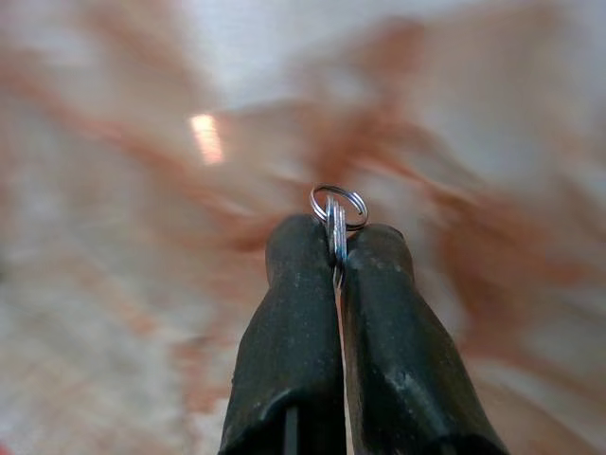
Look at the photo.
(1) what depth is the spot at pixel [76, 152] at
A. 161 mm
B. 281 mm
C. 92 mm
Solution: A.
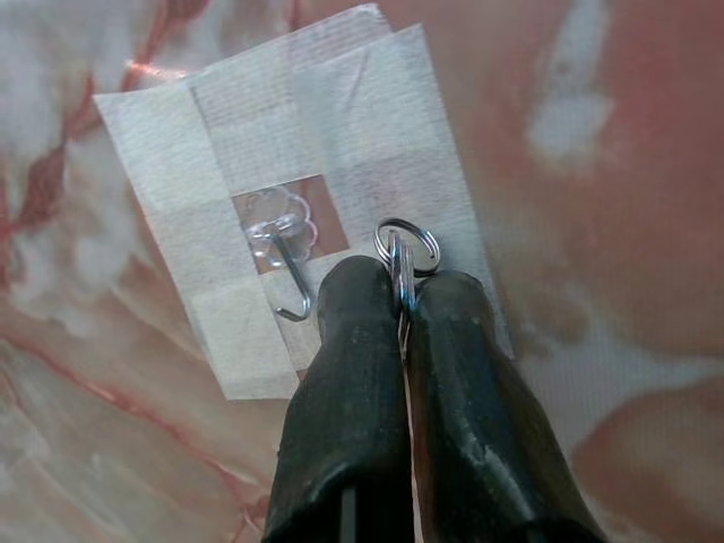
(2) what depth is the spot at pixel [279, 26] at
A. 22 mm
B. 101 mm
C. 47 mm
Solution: B.
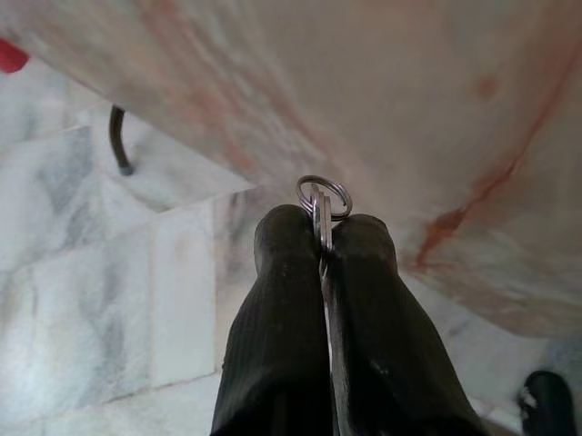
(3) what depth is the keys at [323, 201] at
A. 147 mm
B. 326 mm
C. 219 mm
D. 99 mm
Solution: D.
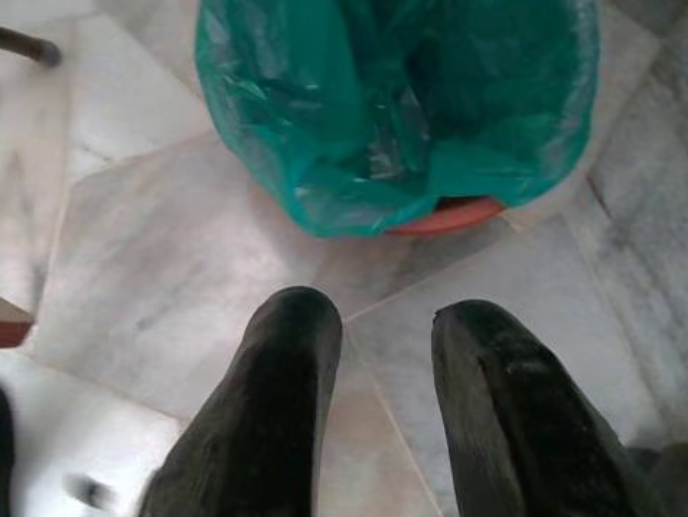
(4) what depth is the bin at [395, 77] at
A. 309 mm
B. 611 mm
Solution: B.
